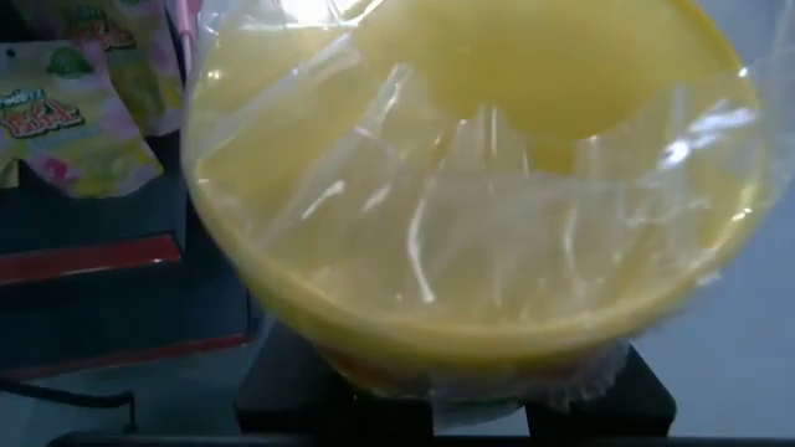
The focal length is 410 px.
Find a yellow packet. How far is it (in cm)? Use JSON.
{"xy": [67, 124], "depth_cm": 45.5}
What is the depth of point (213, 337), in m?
0.85
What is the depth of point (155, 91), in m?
0.55
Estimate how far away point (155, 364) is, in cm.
87.7
